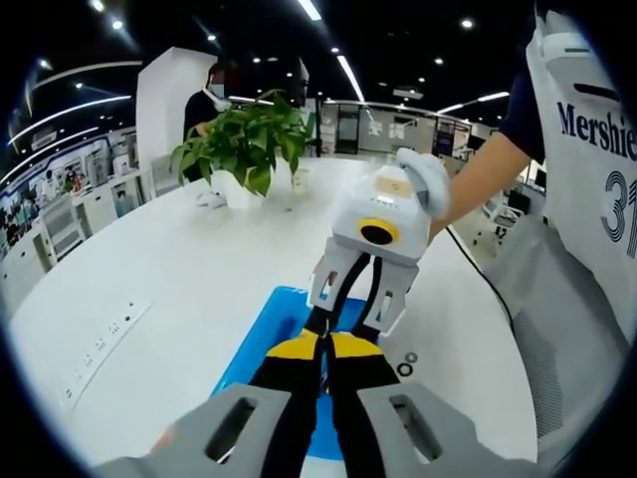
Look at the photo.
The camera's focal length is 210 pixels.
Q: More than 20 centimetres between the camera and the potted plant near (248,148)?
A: Yes.
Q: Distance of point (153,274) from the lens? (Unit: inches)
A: 12.3 inches.
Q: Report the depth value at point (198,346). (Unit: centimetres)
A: 20.5 centimetres.
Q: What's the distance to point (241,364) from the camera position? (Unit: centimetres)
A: 15.9 centimetres.
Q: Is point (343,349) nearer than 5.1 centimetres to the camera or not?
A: No.
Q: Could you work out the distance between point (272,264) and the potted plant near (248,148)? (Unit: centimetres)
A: 28.9 centimetres.
